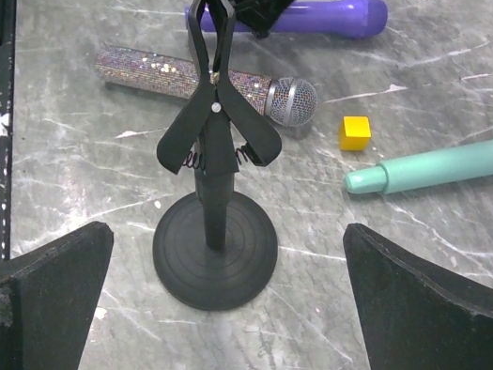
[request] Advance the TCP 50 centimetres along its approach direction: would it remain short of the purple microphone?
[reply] no
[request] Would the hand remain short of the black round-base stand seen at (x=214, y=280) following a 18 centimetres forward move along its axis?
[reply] no
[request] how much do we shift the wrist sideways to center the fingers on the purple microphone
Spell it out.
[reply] right by thirteen centimetres
